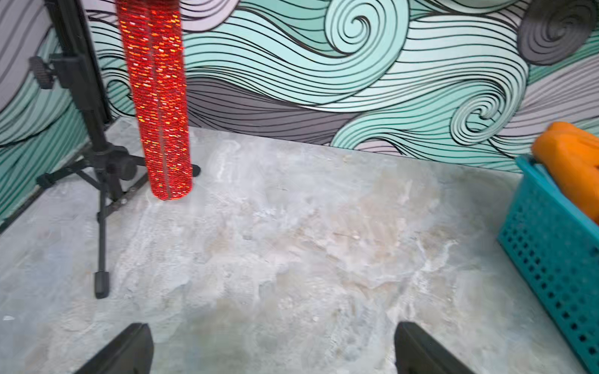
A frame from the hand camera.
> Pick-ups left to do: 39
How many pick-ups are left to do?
There are 39 pick-ups left to do.
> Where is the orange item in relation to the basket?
In the top of the basket
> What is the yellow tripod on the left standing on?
The tripod is black, not yellow, and it stands on the pale marbled surface.
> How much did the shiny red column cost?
I can't tell its price from the photo.
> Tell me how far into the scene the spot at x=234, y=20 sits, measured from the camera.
399 mm
